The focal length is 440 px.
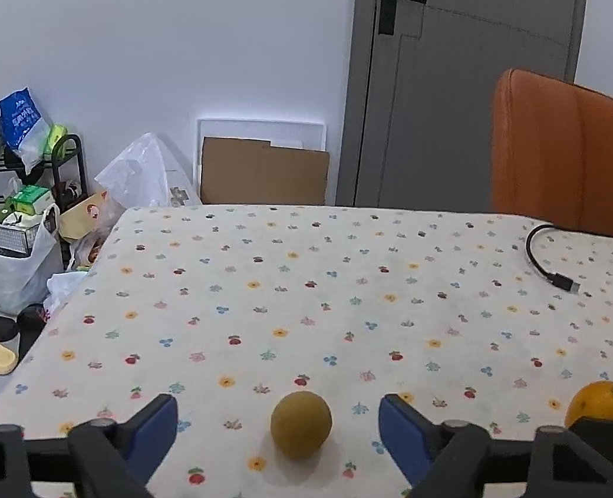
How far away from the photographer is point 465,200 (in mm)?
1666

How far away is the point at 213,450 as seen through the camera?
170mm

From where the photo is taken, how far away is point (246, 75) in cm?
145.0

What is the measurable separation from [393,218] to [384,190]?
1.298 m

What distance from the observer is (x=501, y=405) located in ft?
0.669

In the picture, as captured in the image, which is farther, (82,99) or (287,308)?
(82,99)

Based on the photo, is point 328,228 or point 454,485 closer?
point 454,485

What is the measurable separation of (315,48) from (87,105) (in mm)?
866

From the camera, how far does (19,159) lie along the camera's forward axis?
136.1cm

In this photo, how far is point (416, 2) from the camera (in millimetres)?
1318

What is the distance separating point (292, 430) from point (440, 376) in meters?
0.095

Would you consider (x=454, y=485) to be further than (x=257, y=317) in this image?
No

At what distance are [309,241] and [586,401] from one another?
23.1cm

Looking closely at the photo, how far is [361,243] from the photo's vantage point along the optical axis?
0.341 m

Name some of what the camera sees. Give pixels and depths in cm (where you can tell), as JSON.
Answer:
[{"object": "small round brownish-yellow fruit", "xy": [302, 424], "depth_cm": 16.6}, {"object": "round orange", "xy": [602, 403], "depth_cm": 14.6}, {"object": "black cable", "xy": [563, 282]}, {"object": "flower-patterned tablecloth", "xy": [345, 282], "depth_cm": 29.3}]

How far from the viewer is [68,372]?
197 millimetres

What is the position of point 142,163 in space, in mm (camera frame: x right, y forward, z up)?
(-538, 1373, 294)

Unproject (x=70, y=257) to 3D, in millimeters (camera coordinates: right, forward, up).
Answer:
(-849, 1423, -15)
